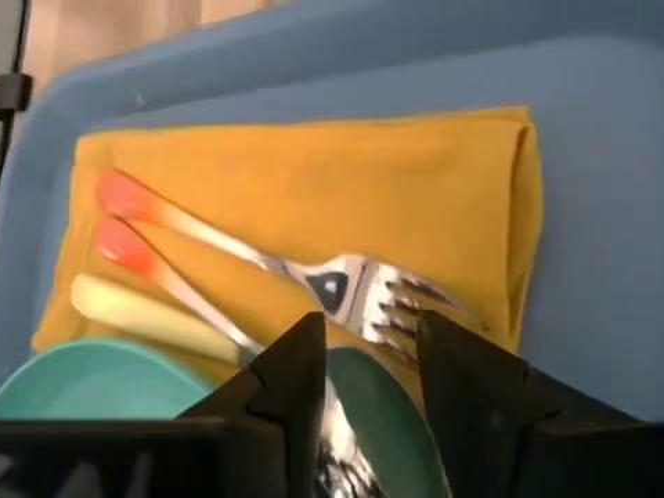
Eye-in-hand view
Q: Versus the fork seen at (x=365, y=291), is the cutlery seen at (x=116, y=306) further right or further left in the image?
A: left
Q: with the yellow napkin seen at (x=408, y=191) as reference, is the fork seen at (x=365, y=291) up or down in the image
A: down
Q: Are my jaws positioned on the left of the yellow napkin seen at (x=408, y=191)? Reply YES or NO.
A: YES
